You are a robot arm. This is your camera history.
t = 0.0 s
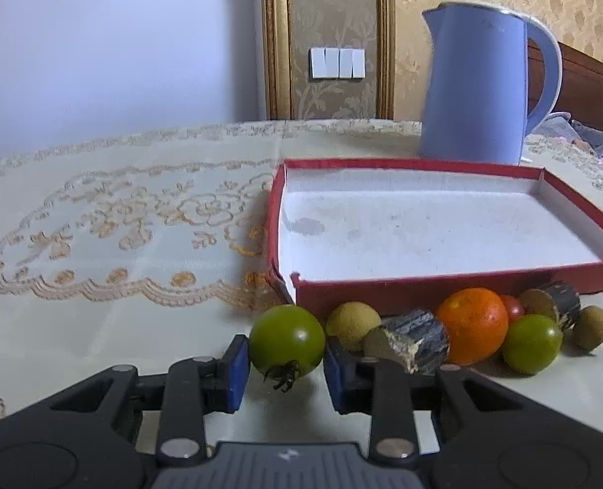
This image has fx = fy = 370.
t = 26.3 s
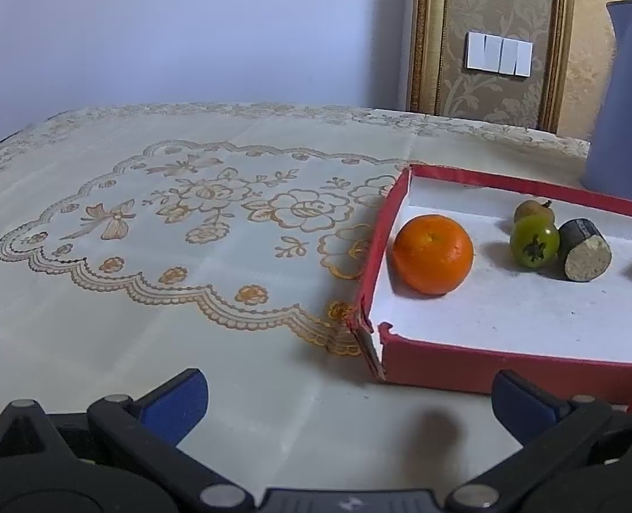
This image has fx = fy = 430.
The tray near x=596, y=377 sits 14.5 cm from the camera.
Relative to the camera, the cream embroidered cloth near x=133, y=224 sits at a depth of 31.3 cm.
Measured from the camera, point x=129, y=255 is 27.4 cm away.
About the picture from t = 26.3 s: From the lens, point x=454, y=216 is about 31.3 cm away.
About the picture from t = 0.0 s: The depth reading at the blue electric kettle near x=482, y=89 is 38.6 cm.
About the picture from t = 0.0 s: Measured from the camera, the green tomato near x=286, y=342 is 13.4 cm away.
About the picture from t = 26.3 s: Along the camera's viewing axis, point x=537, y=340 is 20.0 cm out.
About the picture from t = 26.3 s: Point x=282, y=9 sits 90.5 cm from the camera.
